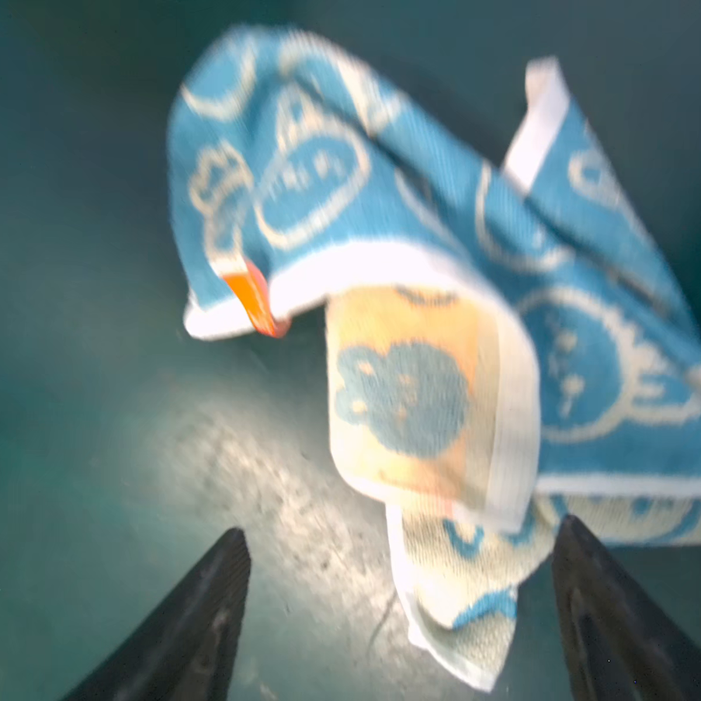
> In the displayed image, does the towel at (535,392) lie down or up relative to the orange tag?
down
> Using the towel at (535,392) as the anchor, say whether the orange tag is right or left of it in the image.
left
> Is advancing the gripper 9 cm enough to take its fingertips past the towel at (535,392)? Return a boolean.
true
